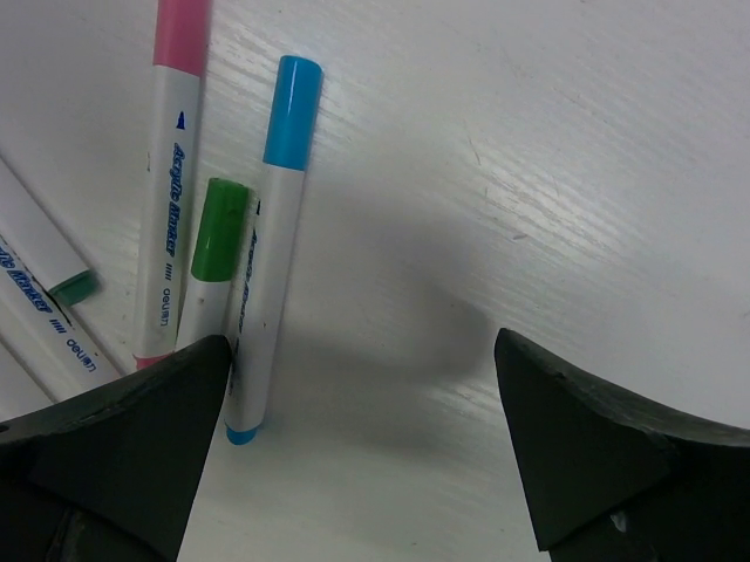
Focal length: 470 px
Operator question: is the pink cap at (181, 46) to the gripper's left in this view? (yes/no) yes
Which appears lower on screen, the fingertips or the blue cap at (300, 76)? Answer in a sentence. The fingertips are lower in the shot.
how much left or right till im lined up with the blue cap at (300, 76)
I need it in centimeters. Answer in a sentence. The side offset from the fingertips to the blue cap at (300, 76) works out to 1.6cm left.
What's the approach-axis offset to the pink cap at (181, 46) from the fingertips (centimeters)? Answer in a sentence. Depth-wise, along the approach, the pink cap at (181, 46) lies in front of the fingers by 5.3cm.
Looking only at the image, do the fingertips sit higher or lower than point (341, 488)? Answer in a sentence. The fingertips are higher in the image.
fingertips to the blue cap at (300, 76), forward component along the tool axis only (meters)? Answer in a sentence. Along the tool axis, the blue cap at (300, 76) sits beyond the tool tip by 0.046m.
